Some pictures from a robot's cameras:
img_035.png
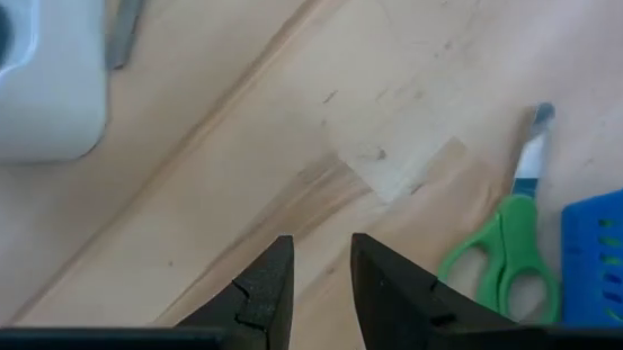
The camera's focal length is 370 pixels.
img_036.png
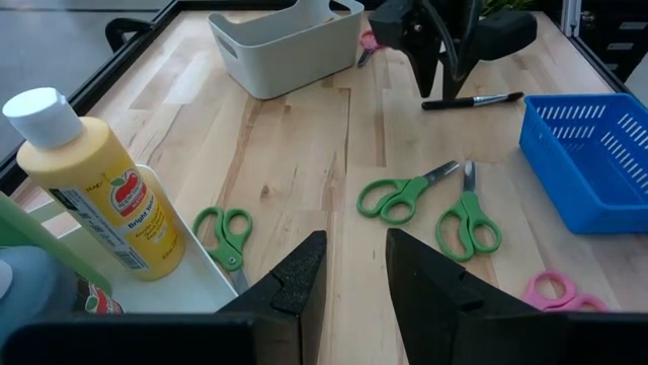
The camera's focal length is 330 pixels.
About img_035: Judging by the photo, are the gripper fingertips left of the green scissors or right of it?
Left
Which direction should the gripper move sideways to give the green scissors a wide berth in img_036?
Left
